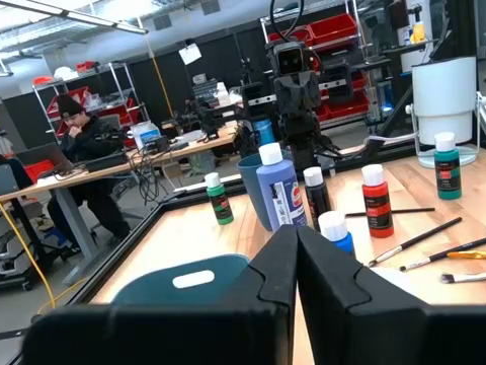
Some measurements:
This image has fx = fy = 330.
Input: Were the white cap near 332,218 moved across to the gripper's other side, would it appear left of the gripper in the image?
a) no b) yes
Output: b) yes
Input: Which way should the wrist camera pan, right or left, to bring the white cap near 332,218 to the middle of the image?
a) right b) left
Output: a) right
